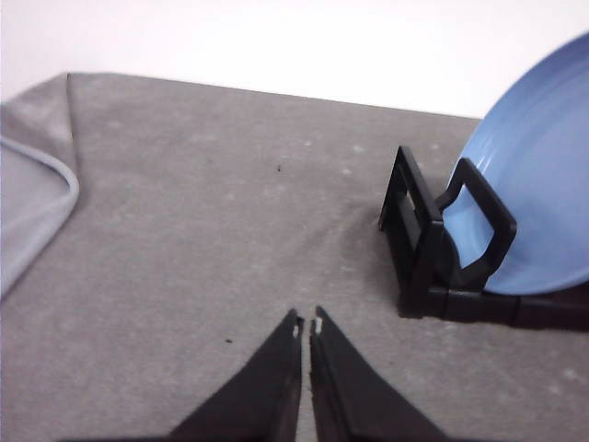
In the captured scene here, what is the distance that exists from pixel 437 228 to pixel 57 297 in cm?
24.5

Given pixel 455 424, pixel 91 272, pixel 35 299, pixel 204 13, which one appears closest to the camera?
pixel 455 424

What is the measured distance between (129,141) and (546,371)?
17.99 inches

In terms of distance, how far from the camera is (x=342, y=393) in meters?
0.080

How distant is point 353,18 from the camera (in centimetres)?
63.9

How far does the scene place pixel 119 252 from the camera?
31.7 cm

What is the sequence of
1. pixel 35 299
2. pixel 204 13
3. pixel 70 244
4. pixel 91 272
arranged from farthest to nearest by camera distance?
1. pixel 204 13
2. pixel 70 244
3. pixel 91 272
4. pixel 35 299

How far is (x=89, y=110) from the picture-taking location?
0.549 meters

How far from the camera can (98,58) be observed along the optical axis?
26.72 inches

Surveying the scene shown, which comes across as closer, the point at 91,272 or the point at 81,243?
the point at 91,272

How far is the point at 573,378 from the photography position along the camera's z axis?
0.265 metres

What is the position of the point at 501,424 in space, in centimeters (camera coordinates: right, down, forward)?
(10.7, 11.2, 23.1)

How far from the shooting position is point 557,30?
2.093 ft

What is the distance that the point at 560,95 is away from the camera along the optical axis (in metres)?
0.342

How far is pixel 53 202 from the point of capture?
350 millimetres

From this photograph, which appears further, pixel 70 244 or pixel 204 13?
pixel 204 13

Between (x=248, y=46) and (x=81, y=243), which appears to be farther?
(x=248, y=46)

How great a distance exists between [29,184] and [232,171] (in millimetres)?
184

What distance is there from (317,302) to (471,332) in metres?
0.108

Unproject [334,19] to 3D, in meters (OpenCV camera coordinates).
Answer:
(0.043, -0.305, 0.639)

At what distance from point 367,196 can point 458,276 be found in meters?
0.166

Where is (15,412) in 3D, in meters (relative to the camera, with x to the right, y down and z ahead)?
(-0.144, 0.095, 0.206)

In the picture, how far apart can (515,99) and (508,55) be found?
0.352m
